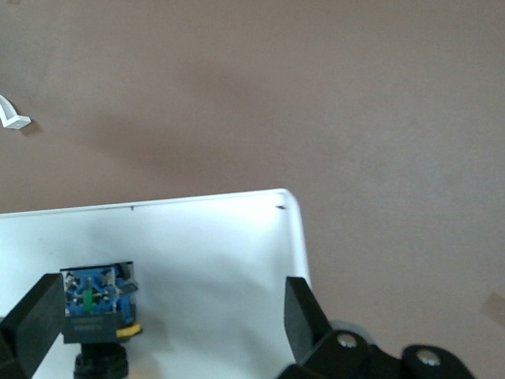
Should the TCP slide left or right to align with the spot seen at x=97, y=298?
left
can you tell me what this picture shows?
a white panel with a rounded corner against a plain brownish surface, with black gripper parts and a small blue circuit board in front and a bit of a white object at the left edge.
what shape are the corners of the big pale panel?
the corner that's in view is rounded.
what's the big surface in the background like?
it's a plain, smooth brownish-beige surface with a few faint smudges.
